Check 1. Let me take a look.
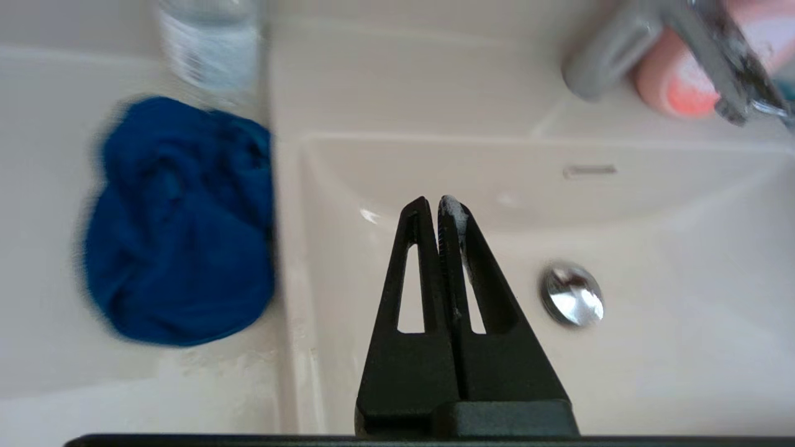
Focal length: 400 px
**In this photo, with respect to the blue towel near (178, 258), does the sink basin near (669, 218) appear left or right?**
right

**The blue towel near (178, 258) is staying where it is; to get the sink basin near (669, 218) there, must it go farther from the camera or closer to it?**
closer

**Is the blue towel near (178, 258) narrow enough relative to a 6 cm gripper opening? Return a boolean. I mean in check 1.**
False

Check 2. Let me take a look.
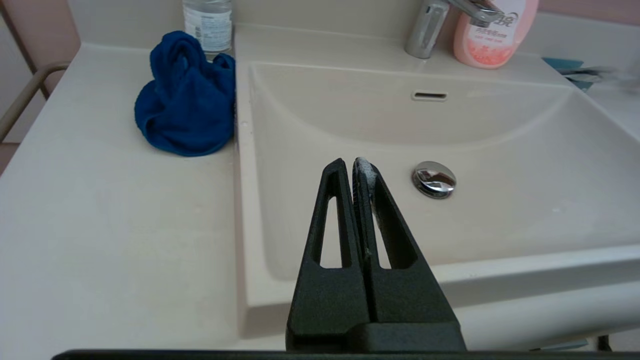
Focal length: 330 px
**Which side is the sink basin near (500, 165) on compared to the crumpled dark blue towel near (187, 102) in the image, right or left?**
right

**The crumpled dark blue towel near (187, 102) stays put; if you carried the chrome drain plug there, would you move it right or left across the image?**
left

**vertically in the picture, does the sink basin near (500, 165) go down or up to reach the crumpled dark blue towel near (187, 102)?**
up

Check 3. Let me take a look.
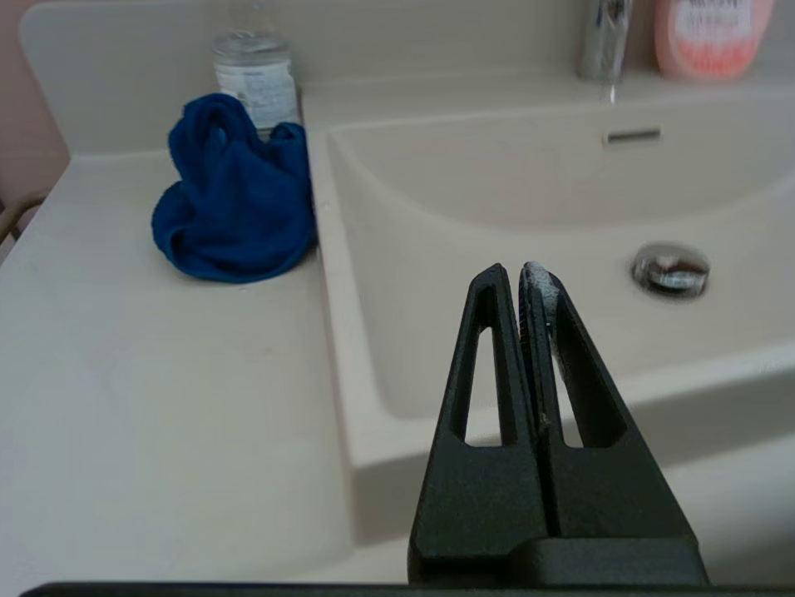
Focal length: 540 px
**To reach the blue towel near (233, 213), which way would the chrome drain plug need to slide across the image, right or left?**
left

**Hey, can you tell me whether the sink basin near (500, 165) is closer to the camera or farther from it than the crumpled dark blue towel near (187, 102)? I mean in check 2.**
farther

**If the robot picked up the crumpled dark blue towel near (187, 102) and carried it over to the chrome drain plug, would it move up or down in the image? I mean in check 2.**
down

